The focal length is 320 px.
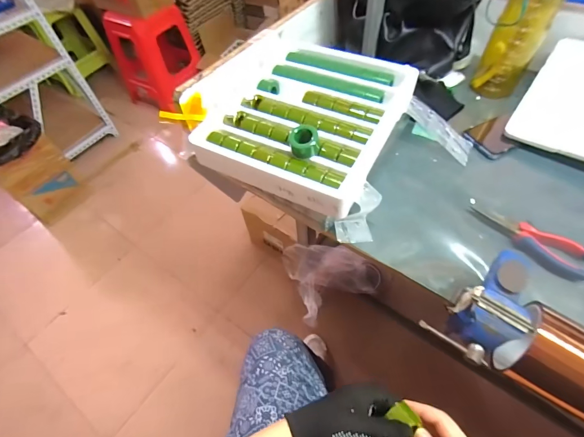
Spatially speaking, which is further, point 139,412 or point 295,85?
point 139,412

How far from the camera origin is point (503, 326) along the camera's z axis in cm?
32.0

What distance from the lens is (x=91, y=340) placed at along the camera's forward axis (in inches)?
44.72

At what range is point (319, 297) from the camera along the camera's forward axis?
2.949 feet

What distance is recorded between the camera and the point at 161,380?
1062 millimetres

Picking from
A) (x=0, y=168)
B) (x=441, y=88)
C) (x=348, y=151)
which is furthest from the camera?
(x=0, y=168)

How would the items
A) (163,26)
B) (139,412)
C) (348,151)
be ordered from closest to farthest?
(348,151), (139,412), (163,26)

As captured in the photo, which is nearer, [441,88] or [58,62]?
[441,88]

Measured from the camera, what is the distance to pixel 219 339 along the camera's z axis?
1.121 m

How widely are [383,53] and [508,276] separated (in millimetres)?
508

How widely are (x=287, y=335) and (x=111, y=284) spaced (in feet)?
2.965

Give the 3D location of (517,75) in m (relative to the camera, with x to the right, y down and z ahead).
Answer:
(0.452, -0.287, 0.637)

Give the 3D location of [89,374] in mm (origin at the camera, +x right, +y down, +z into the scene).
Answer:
(-691, 533, 1082)

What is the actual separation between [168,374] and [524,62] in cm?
127.0

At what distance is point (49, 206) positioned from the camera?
1336 millimetres

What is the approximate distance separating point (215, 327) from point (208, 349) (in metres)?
0.076

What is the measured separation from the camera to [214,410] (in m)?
1.039

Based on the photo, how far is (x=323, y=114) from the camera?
49.7 cm

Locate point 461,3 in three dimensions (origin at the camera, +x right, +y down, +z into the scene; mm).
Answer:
(284, -361, 532)

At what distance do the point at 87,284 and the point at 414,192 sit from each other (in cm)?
125.7

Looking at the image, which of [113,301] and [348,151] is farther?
[113,301]

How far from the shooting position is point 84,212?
57.85 inches

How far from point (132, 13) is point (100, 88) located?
0.702 metres
